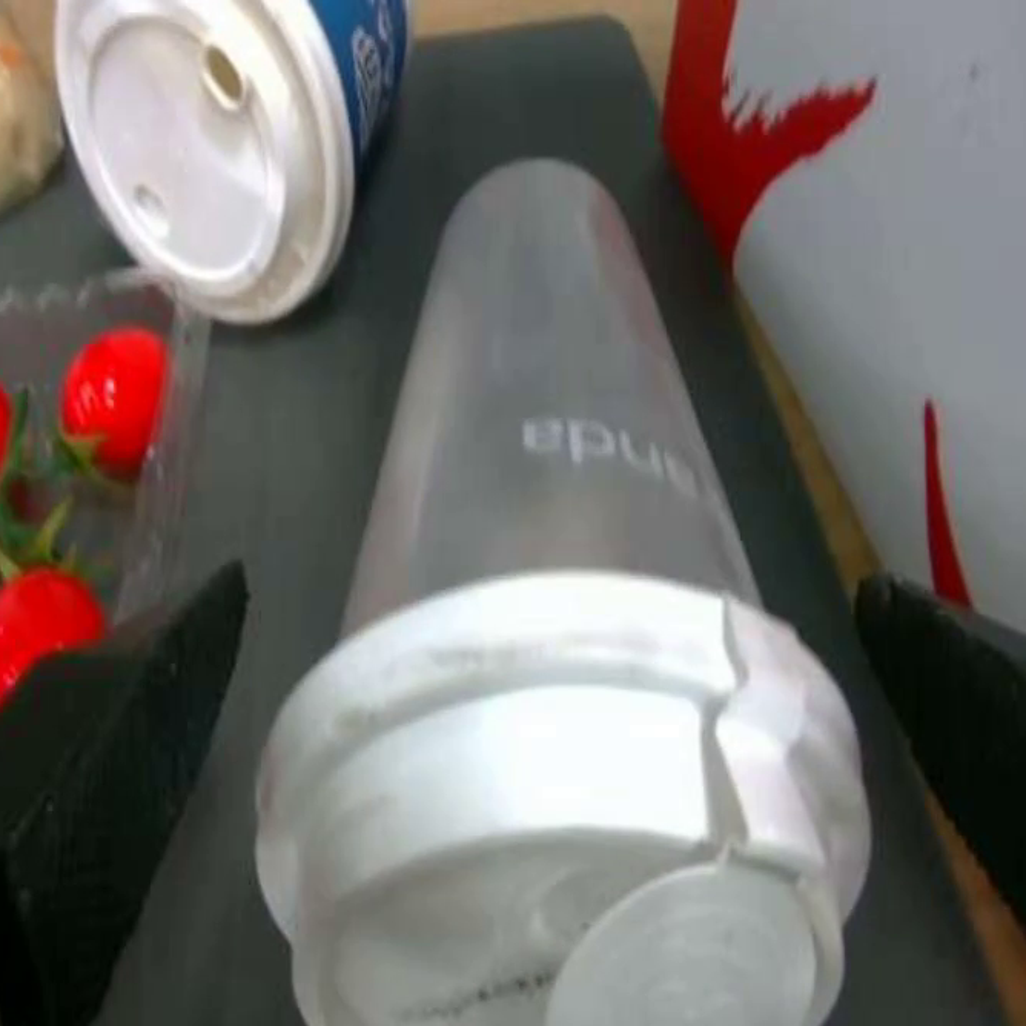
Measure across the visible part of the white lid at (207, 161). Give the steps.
Physical size ≈ 8.3 cm
Edge pixels: (79, 161), (352, 161)
Size in the image = 352 − 79 = 273 px
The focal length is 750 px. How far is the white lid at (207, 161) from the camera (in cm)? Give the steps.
Distance from the camera = focal length × physical size / size in the image = 750 × 8.3 / 273 = 22.8 cm
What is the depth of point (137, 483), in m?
0.21
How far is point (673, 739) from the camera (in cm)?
8.3
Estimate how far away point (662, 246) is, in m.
0.26
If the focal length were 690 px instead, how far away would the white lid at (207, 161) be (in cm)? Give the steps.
Distance from the camera = focal length × physical size / size in the image = 690 × 8.3 / 273 = 21.0 cm
